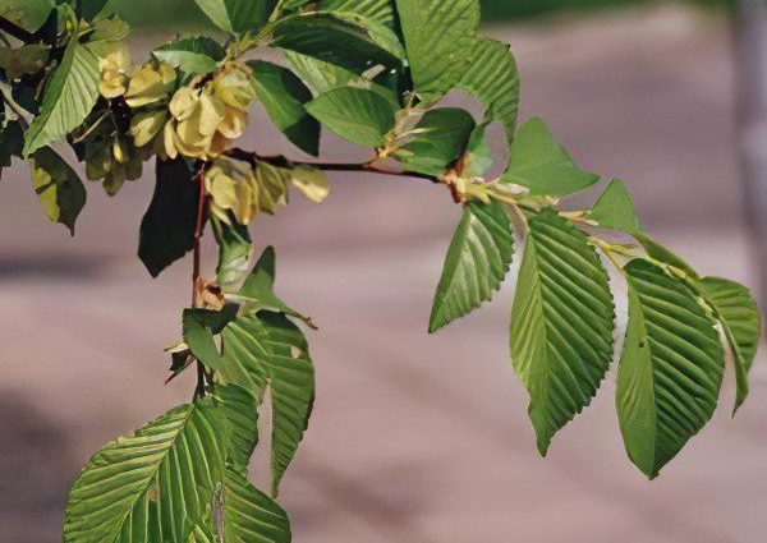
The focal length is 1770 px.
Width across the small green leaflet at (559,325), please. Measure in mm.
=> 23 millimetres
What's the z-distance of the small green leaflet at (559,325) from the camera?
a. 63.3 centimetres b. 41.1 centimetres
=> b
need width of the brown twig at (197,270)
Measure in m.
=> 0.002 metres
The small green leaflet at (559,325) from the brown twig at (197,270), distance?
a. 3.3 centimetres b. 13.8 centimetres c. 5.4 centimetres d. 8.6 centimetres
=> d
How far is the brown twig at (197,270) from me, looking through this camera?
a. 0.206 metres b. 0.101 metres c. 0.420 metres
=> c
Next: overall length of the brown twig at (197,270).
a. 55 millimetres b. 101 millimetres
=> a
